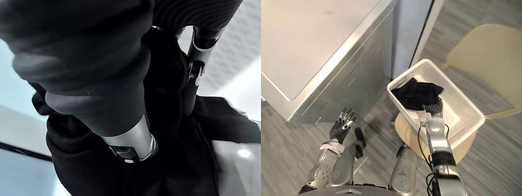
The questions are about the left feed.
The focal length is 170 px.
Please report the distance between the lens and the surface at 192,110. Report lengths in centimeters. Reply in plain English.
Looking through the camera, the surface at 192,110 is about 13.7 cm away.
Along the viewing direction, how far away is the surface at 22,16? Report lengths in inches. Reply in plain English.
The surface at 22,16 lies at roughly 1.8 in from the camera.
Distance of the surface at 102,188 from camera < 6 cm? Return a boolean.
False
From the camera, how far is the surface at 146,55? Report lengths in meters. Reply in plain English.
From where the picture was taken, the surface at 146,55 is about 0.065 m away.
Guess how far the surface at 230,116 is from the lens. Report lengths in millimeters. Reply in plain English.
Along the camera's viewing axis, the surface at 230,116 is 140 mm out.
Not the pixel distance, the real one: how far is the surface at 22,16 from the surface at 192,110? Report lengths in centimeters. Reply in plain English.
The segment joining the surface at 22,16 and the surface at 192,110 has a length of 12.4 cm.
